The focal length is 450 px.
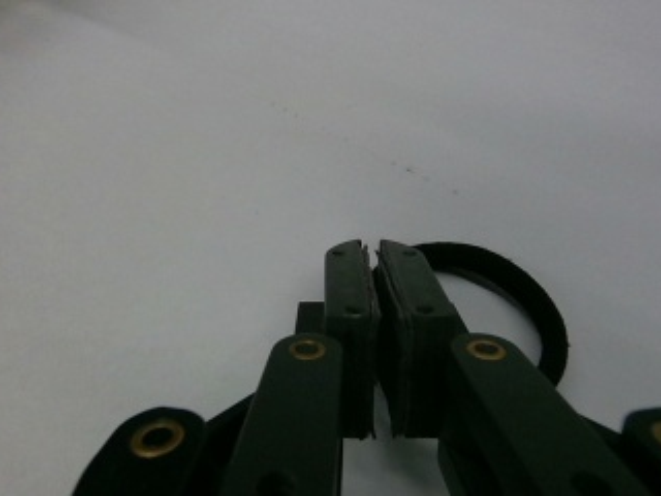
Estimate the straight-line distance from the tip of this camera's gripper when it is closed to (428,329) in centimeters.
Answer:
4.0

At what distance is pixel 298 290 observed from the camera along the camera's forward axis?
0.119m

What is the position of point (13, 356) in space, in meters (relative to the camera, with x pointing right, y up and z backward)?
(-0.083, -0.029, -0.118)

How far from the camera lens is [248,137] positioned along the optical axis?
5.75 inches

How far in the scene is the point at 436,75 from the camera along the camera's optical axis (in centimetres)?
15.2

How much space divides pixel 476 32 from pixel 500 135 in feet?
0.158

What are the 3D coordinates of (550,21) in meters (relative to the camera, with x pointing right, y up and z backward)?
(0.079, 0.081, -0.159)

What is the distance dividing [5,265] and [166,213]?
0.049 metres

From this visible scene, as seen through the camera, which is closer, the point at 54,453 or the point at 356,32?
the point at 54,453

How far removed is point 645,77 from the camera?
144 millimetres

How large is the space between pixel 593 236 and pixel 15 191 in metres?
0.174

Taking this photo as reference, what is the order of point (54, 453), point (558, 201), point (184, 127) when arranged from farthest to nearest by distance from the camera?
point (184, 127)
point (558, 201)
point (54, 453)

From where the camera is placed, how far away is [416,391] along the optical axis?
0.246 ft

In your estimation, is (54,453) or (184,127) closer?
(54,453)

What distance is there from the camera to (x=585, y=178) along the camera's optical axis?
5.03 inches

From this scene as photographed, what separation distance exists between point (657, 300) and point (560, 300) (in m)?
0.023

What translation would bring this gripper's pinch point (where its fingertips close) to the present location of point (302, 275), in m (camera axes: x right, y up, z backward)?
(-0.017, -0.001, -0.009)

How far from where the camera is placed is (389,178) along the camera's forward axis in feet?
0.438

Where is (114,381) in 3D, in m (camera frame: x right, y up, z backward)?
(-0.054, -0.033, -0.112)

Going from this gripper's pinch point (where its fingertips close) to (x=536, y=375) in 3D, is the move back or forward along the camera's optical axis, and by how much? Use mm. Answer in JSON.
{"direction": "back", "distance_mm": 49}

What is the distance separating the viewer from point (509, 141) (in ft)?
0.447

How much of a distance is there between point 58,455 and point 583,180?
0.505 feet

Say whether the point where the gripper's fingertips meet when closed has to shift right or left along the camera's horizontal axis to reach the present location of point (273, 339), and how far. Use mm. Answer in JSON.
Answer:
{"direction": "left", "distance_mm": 23}

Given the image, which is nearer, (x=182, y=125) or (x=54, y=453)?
(x=54, y=453)

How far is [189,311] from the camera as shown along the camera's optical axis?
0.119 meters

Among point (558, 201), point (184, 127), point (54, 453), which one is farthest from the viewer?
point (184, 127)
